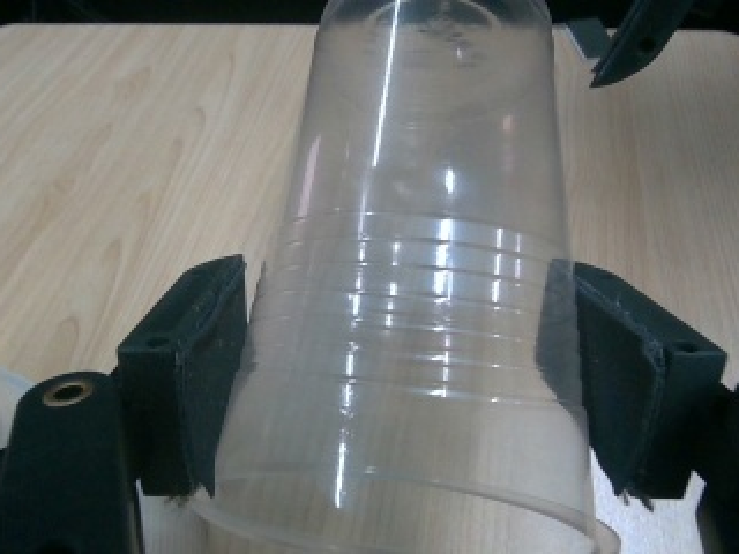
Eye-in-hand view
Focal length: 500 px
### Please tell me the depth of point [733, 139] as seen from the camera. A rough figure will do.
Along the camera's viewing axis, point [733, 139] is 0.28 m out.

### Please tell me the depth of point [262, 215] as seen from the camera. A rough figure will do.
Along the camera's viewing axis, point [262, 215] is 0.27 m out.

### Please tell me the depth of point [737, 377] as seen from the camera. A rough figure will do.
Along the camera's viewing axis, point [737, 377] is 0.20 m out.

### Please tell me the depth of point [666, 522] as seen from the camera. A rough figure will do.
Along the camera's viewing axis, point [666, 522] is 0.17 m out.

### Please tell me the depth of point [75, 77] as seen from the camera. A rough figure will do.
Along the camera's viewing axis, point [75, 77] is 0.37 m out.

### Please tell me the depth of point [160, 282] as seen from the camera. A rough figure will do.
Along the camera's viewing axis, point [160, 282] is 0.25 m out.

